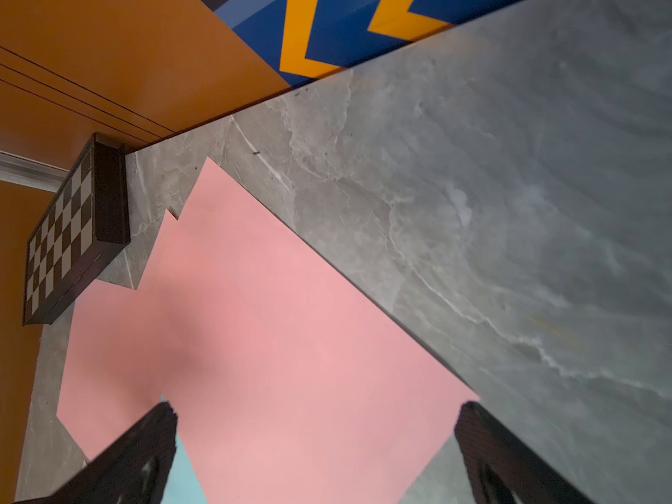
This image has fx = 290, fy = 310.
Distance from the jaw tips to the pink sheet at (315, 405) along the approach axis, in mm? 68mm or so.
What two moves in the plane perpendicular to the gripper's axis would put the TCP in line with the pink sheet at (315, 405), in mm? Shift 2mm left and 83mm down.
